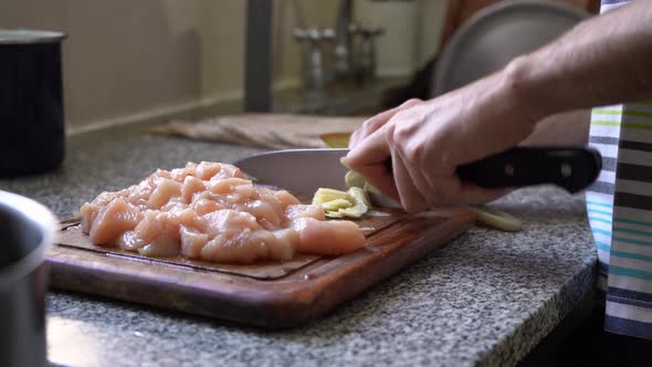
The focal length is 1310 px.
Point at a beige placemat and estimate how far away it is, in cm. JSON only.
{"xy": [264, 129], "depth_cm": 165.2}
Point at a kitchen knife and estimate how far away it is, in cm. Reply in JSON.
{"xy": [480, 174], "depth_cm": 105.1}
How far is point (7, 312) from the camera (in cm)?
79.8
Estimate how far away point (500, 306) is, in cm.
100.8
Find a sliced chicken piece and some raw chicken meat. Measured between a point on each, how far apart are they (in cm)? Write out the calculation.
Sliced chicken piece: pixel (328, 237), depth ~ 103.7 cm
Raw chicken meat: pixel (212, 219), depth ~ 103.8 cm
Offset in the image plane ~ 9.3 cm
Depth offset = 103.8 - 103.7 = 0.1 cm
Straight-line distance = sqrt(offset in the image plane**2 + depth offset**2) = sqrt(9.3**2 + 0.1**2) = 9.3 cm
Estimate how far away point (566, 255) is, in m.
1.15
